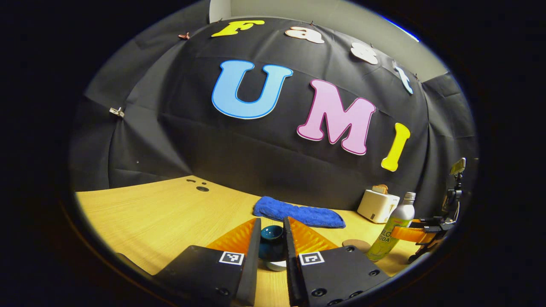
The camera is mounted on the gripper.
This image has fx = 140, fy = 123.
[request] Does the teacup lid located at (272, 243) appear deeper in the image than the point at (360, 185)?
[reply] no
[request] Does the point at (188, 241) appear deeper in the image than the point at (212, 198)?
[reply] no
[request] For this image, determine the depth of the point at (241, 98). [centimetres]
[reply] 51.6 cm
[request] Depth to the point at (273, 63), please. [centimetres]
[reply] 49.8 cm
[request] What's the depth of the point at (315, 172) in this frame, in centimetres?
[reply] 56.9 cm
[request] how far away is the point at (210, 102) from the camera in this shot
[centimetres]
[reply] 51.5 cm
